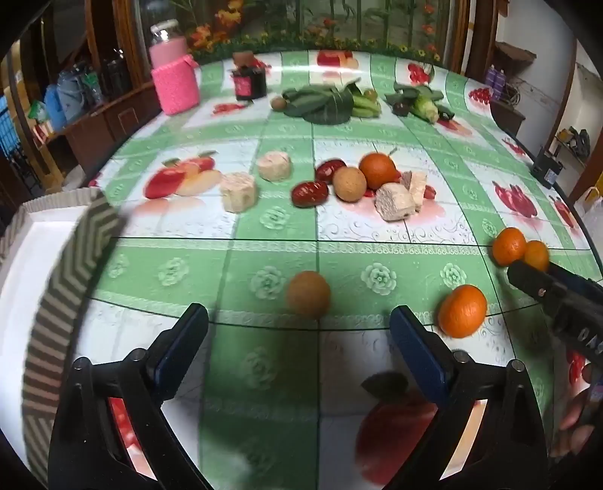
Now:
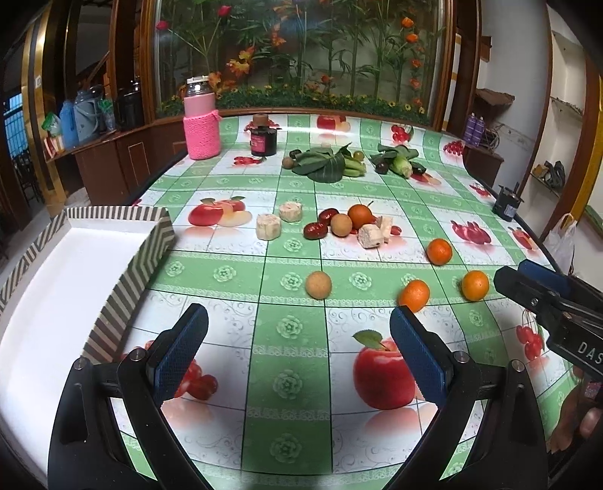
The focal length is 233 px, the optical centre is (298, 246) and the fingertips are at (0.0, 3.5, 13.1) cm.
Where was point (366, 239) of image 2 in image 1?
[389, 207]
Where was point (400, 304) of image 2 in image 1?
[442, 321]
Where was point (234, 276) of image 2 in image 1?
[185, 275]
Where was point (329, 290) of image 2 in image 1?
[327, 302]
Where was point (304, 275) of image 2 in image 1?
[289, 272]
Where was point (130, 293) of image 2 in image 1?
[67, 306]
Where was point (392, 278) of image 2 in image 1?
[428, 272]
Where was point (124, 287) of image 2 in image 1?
[57, 299]
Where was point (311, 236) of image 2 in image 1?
[302, 202]
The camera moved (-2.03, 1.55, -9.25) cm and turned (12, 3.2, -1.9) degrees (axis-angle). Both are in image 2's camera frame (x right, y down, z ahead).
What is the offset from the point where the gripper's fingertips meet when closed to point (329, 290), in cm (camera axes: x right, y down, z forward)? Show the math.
Same point in image 1: (327, 302)
Lens distortion: small
Without the rotation = (327, 302) rotated by (-12, -3.2, 1.9) degrees = (313, 358)
Parallax in y = 358 - 290 = 68 px
Pixels from centre = 358 - 246 = 112 px
Depth = (focal length · move down - pixels from centre · move ahead) / parallax = (233 · 1.55 - 112 · (-9.25)) / 68 = (361.15 - (-1036)) / 68 = 1397.15 / 68 = 20.5 cm
Right of the camera = (x - centre x) · depth / focal length = (329 - 298) · 20.5 / 233 = 2.7 cm
Down from the camera = (y - centre y) · depth / focal length = (290 - 246) · 20.5 / 233 = 3.9 cm
From the fingertips = (right, down, depth) - fingertips = (2.7, 3.9, 20.5) - (0.0, 3.5, 13.1) = (2.7, 0.4, 7.4) cm
Is that point where the fingertips would close? no
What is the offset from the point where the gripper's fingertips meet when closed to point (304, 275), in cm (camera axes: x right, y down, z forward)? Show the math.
Same point in image 1: (289, 272)
Lens distortion: small
Without the rotation = (289, 272) rotated by (-12, -3.2, 1.9) degrees = (273, 323)
Parallax in y = 323 - 275 = 48 px
Pixels from centre = 323 - 246 = 77 px
Depth = (focal length · move down - pixels from centre · move ahead) / parallax = (233 · 1.55 - 77 · (-9.25)) / 48 = (361.15 - (-712.25)) / 48 = 1073.4 / 48 = 22.4 cm
Right of the camera = (x - centre x) · depth / focal length = (304 - 298) · 22.4 / 233 = 0.6 cm
Down from the camera = (y - centre y) · depth / focal length = (275 - 246) · 22.4 / 233 = 2.8 cm
From the fingertips = (right, down, depth) - fingertips = (0.6, 2.8, 22.4) - (0.0, 3.5, 13.1) = (0.6, -0.7, 9.3) cm
Is that point where the fingertips would close? no
